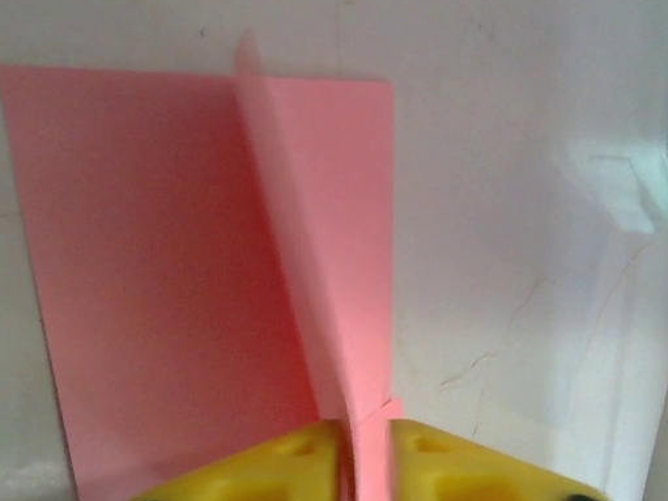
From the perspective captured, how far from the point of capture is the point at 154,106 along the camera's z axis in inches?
4.00

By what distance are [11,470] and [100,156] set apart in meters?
0.06

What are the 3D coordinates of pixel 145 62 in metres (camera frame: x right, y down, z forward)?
(-0.036, -0.036, 0.099)

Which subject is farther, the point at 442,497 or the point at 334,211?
the point at 334,211

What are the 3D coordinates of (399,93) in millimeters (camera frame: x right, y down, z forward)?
(19, -46, 152)

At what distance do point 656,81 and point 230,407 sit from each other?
0.35m

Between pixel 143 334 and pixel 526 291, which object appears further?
pixel 526 291

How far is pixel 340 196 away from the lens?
14.2 centimetres

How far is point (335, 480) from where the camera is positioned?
2.92 inches

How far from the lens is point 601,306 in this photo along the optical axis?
324 millimetres

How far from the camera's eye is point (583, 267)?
0.29m

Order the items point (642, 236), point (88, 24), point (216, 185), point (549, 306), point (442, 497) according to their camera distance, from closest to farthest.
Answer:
1. point (442, 497)
2. point (88, 24)
3. point (216, 185)
4. point (549, 306)
5. point (642, 236)

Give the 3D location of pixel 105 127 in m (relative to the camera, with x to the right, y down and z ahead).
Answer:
(-0.042, -0.023, 0.096)

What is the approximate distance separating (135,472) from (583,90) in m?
0.25

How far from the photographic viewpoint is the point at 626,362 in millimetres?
396

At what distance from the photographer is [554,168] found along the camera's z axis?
0.24 m

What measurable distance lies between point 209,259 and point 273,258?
0.02 metres

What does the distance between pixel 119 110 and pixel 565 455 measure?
1.101ft

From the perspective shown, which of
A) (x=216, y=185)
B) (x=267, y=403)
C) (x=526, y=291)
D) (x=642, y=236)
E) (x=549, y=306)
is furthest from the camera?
(x=642, y=236)

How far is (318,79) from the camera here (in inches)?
5.09

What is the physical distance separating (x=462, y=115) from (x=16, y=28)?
133mm

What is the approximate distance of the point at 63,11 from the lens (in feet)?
0.29

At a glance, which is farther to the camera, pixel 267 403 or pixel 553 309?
pixel 553 309
